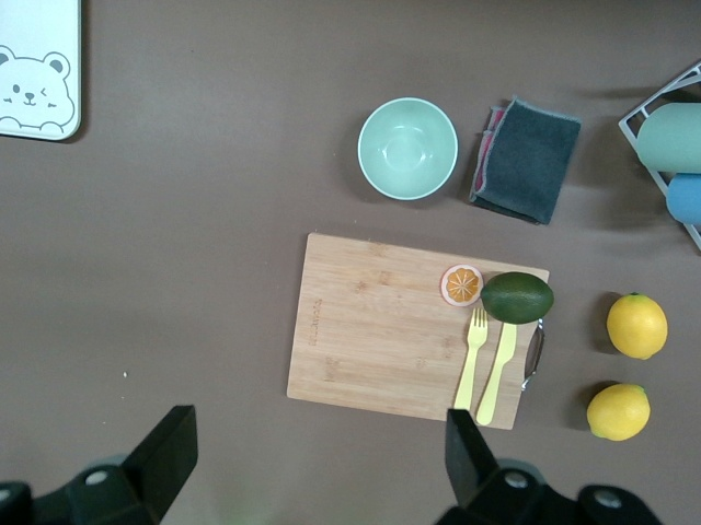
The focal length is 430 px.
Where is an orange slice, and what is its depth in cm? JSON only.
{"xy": [461, 283], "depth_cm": 56.9}
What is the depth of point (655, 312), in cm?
53.7
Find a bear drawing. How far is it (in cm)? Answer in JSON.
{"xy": [35, 98], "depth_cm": 55.5}
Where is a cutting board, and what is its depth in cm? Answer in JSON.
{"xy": [378, 345], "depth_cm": 59.0}
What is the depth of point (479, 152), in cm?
54.7
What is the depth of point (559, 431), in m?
0.619
